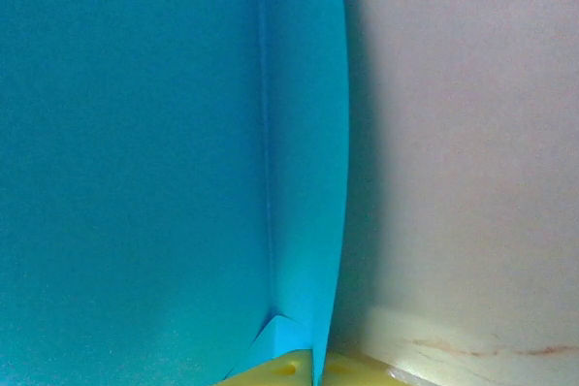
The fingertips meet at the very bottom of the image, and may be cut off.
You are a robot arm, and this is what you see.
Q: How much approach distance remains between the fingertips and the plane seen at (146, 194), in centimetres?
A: 1.3 cm
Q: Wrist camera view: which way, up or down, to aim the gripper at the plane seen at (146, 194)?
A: up
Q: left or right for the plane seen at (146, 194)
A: left
